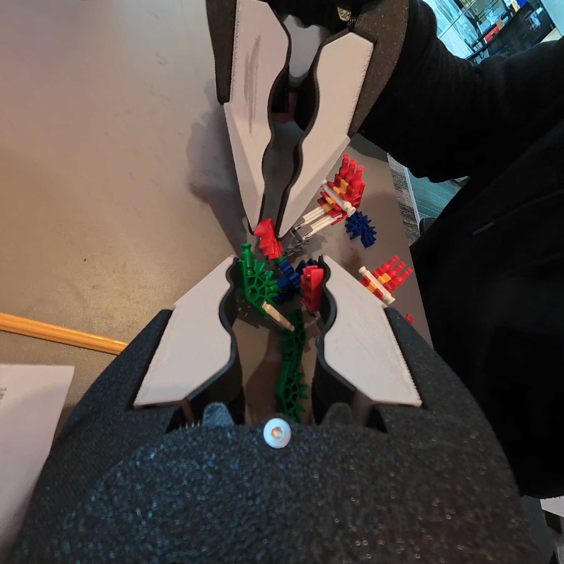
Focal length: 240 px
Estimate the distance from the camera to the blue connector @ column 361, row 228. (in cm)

about 23.6cm

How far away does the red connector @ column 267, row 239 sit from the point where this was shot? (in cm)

about 13.2cm

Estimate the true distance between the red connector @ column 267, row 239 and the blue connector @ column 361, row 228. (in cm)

about 13.9cm

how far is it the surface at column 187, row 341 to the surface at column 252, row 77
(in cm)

about 12.3cm

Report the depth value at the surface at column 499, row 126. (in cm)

about 27.4cm

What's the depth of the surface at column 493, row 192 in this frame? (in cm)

about 26.1cm

